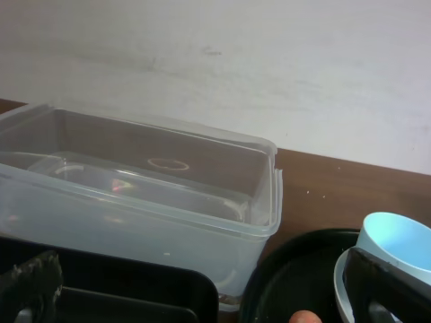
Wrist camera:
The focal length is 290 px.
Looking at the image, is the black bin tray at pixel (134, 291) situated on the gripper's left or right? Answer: left
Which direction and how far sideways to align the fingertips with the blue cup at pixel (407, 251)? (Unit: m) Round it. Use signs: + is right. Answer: 0.21
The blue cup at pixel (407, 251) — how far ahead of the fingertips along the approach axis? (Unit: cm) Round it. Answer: 15
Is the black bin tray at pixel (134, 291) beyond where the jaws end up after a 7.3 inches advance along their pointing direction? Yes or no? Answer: no
